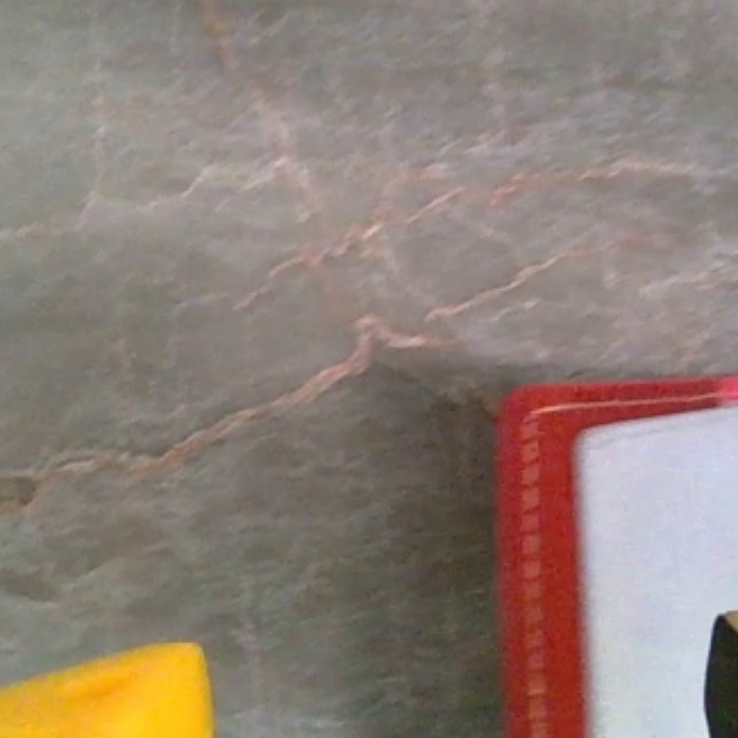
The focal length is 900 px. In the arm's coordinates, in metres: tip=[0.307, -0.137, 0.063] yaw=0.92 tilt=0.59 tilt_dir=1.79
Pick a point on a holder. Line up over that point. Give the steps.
Holder: at (539, 648)
Going straight down, the gripper lands at: (326, 545)
Error right in the image ≈ 0.033 m
Error up in the image ≈ -0.019 m
Image right, in the arm's axes = (cos(yaw), sin(yaw)) = (cos(0.92), sin(0.92)) = (0.606, 0.796)
Image up, in the arm's axes = (-sin(yaw), cos(yaw)) = (-0.796, 0.606)
Move = error right × image right + error up × image up = 0.033 × (0.606, 0.796) + (-0.019) × (-0.796, 0.606) = (0.035, 0.015) m
New position = tip + move = (0.307, -0.137) + (0.035, 0.015) = (0.342, -0.122) m
Length of the move = √(0.035² + 0.015²) = 0.038 m
Lined up before moving (within 0.02 m)? 0.038 ≥ 0.02, so no
